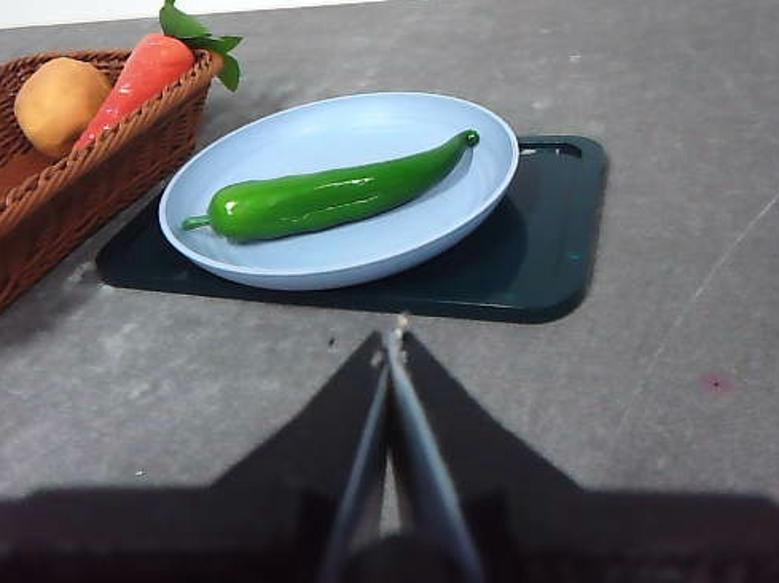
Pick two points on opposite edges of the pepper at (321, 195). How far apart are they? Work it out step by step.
Real span ≈ 15.3 cm
Endpoints: (184, 228), (455, 165)
Span in pixels = √((455 - 184)² + (228 - 165)²) = 278 px
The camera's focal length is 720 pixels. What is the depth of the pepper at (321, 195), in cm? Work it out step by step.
Depth = focal length · real span / span in pixels = 720 · 15.3 / 278 = 39.6 cm
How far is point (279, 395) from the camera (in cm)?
30.1
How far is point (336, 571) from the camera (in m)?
0.078
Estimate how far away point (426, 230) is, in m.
0.375
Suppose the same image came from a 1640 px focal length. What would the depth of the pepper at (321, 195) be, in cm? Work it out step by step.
Depth = focal length · real span / span in pixels = 1640 · 15.3 / 278 = 90.3 cm
